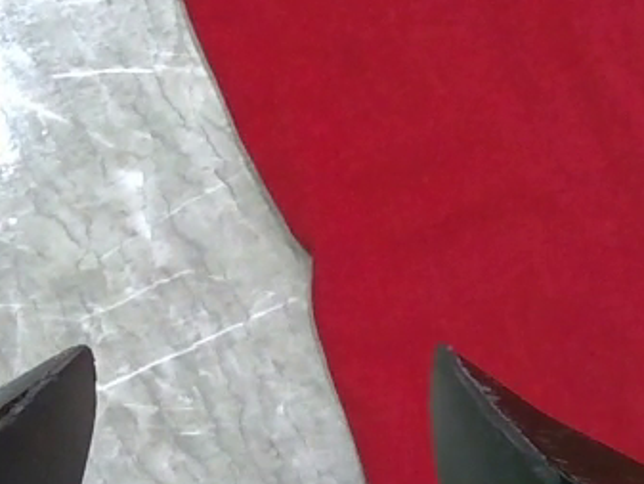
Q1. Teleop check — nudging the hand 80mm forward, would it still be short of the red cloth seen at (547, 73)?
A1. yes

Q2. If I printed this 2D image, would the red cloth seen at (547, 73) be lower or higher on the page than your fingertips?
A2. higher

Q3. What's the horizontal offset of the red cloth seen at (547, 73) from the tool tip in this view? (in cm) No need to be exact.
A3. right 9

